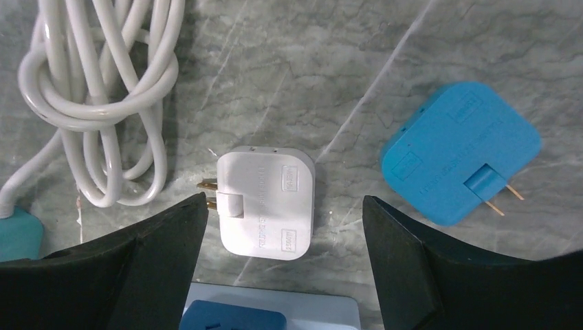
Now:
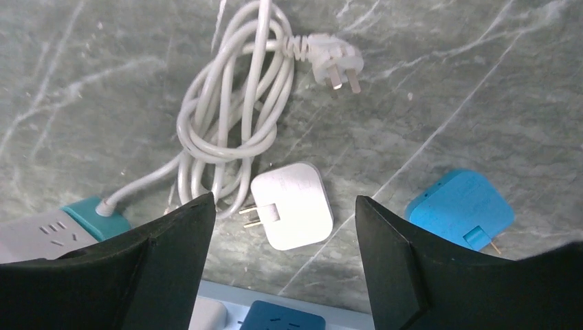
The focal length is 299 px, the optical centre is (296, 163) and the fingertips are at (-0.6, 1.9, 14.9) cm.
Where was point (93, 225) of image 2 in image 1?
out of view
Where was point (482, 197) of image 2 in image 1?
[488, 121]
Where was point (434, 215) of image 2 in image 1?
[417, 157]
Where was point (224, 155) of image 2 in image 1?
[107, 116]
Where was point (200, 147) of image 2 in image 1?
[64, 112]
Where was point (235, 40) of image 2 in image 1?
out of view
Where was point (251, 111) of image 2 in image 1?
[123, 45]
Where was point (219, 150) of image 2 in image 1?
[98, 110]
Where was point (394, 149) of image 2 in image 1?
[350, 69]
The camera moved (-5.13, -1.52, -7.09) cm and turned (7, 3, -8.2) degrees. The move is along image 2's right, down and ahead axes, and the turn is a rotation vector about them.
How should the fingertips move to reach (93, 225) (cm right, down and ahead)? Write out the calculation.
Match in image 1: out of view, so can't triangulate
Depth by eye: about 24.7 cm
Right of the camera: about -17.0 cm
Down from the camera: about 5.1 cm
Offset = (right, down, depth) - fingertips = (-17.0, 5.1, 24.7) - (-0.6, 1.9, 14.9) = (-16.4, 3.2, 9.8) cm
Would closing now pinch that exact spot? no
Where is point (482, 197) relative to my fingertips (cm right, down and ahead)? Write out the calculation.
Match in image 1: (488, 121)
Lens distortion: small
Corrected for the turn = (488, 121) rotated by (-7, -3, 8.2) degrees = (467, 184)
Shift in x = 467 - 482 = -15 px
Pixels from centre = 467 - 296 = 171 px
Depth = (focal length * move right - pixels from centre * move ahead) / shift = (299 * (-5.13) - 171 * (-7.09)) / (-15) = (-1533.87 - (-1212.39)) / (-15) = -321.48 / (-15) = 21.4 cm
Right of the camera = (x - centre x) * depth / focal length = (482 - 296) * 21.4 / 299 = 13.3 cm
Down from the camera = (y - centre y) * depth / focal length = (197 - 163) * 21.4 / 299 = 2.4 cm
Offset = (right, down, depth) - fingertips = (13.3, 2.4, 21.4) - (-0.6, 1.9, 14.9) = (13.9, 0.5, 6.5) cm
Would closing now pinch that exact spot? no
